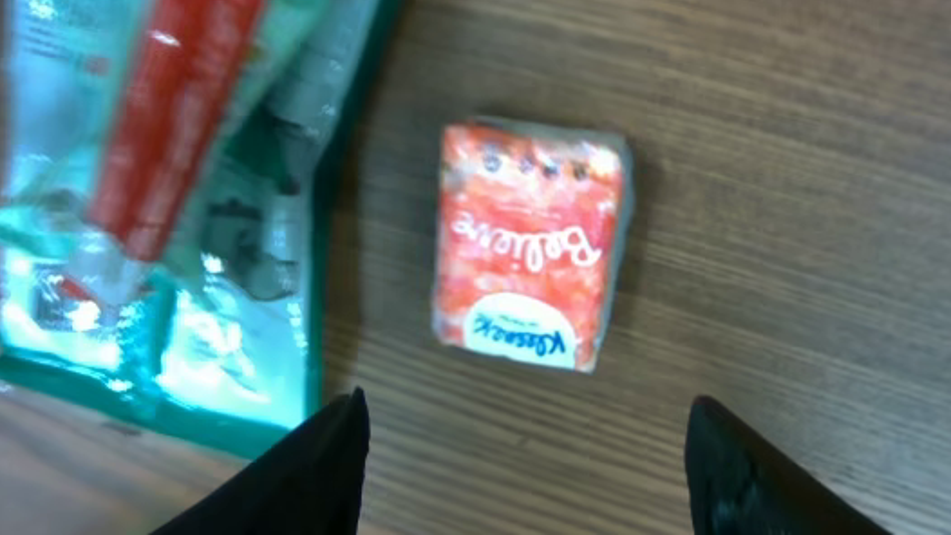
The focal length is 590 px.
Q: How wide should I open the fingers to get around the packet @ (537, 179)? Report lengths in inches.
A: roughly 2.2 inches
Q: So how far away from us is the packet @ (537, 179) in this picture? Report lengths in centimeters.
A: I'd say 16.7 centimeters.
